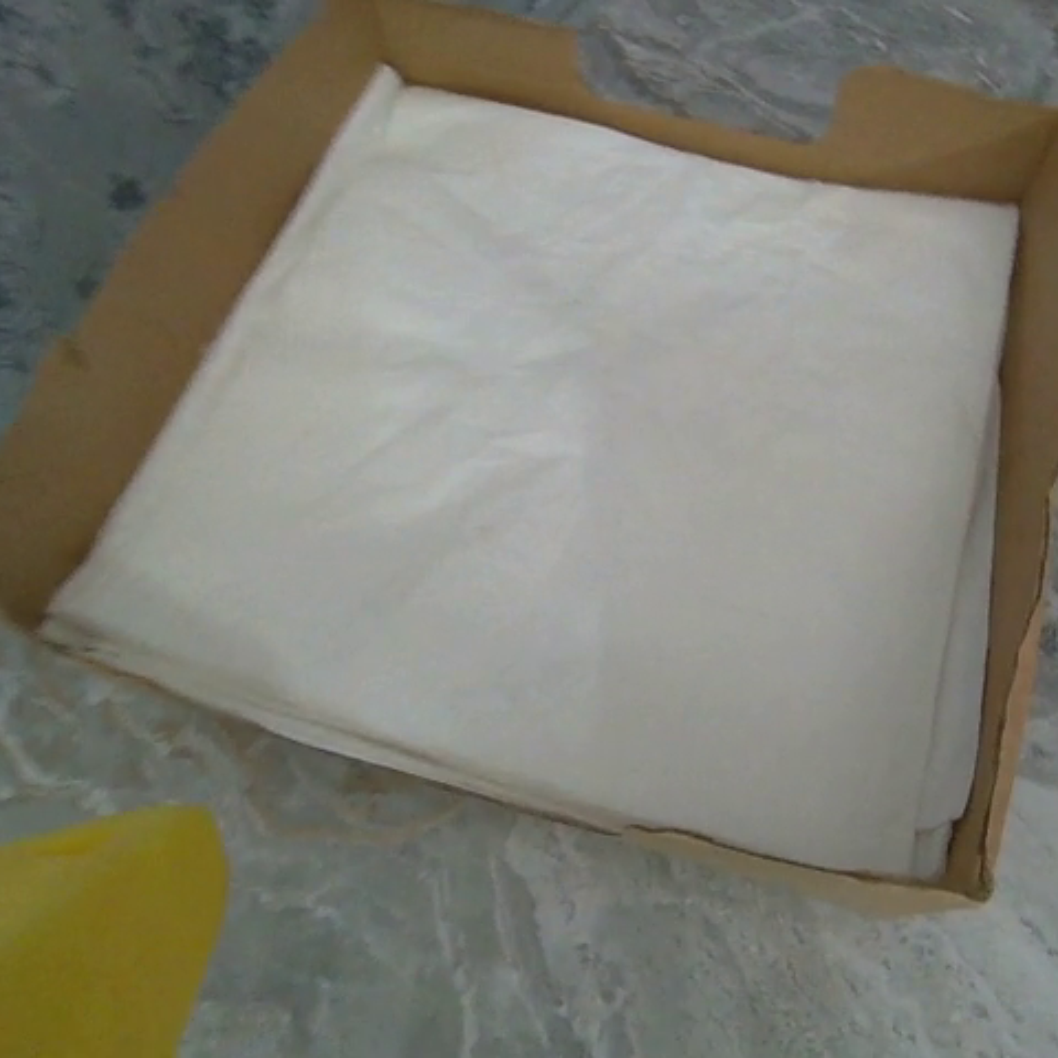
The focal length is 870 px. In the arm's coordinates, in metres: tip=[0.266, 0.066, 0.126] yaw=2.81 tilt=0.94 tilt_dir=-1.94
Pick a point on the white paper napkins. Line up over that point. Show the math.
White paper napkins: at (567, 463)
Spot straight below the gripper: (634, 928)
Error right in the picture ≈ -0.017 m
Error up in the picture ≈ 0.105 m
Picture right, in the arm's axes = (cos(yaw), sin(yaw)) = (cos(2.81), sin(2.81)) = (-0.946, 0.326)
Picture up, in the arm's axes = (-sin(yaw), cos(yaw)) = (-0.326, -0.946)
Move = error right · picture right + error up · picture up = -0.017 · (-0.946, 0.326) + 0.105 · (-0.326, -0.946) = (-0.018, -0.105) m
Goal = tip + move = (0.266, 0.066) + (-0.018, -0.105) = (0.248, -0.039) m
Length of the move = √((-0.018)² + (-0.105)²) = 0.107 m
Lined up before moving (within 0.02 m)? 0.107 ≥ 0.02, so no
